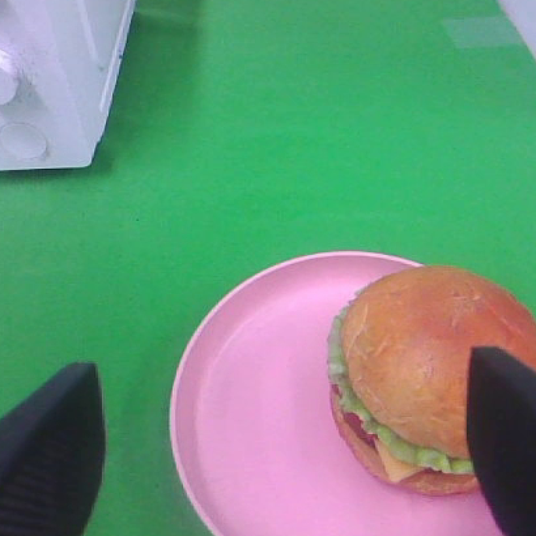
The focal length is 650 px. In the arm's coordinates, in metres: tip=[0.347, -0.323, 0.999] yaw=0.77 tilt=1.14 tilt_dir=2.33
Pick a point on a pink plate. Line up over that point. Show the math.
Pink plate: pixel (251, 435)
Where the gripper would land: below the picture
Error right in the picture ≈ 0.002 m
Error up in the picture ≈ 0.121 m
Picture right, in the arm's axes = (cos(yaw), sin(yaw)) = (cos(0.77), sin(0.77)) = (0.718, 0.696)
Picture up, in the arm's axes = (-sin(yaw), cos(yaw)) = (-0.696, 0.718)
Move = error right · picture right + error up · picture up = 0.002 · (0.718, 0.696) + 0.121 · (-0.696, 0.718) = (-0.083, 0.088) m
New position = tip + move = (0.347, -0.323) + (-0.083, 0.088) = (0.264, -0.235) m
Length of the move = √((-0.083)² + 0.088²) = 0.121 m
Already lined up (within 0.02 m)? 0.121 ≥ 0.02, so no
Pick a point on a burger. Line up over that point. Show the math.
Burger: pixel (439, 377)
Where the gripper would land: below the picture
Error right in the picture ≈ 0.085 m
Error up in the picture ≈ 0.101 m
Picture right, in the arm's axes = (cos(yaw), sin(yaw)) = (cos(0.77), sin(0.77)) = (0.718, 0.696)
Picture up, in the arm's axes = (-sin(yaw), cos(yaw)) = (-0.696, 0.718)
Move = error right · picture right + error up · picture up = 0.085 · (0.718, 0.696) + 0.101 · (-0.696, 0.718) = (-0.009, 0.132) m
New position = tip + move = (0.347, -0.323) + (-0.009, 0.132) = (0.338, -0.191) m
Length of the move = √((-0.009)² + 0.132²) = 0.132 m
Already lined up (within 0.02 m)? 0.132 ≥ 0.02, so no
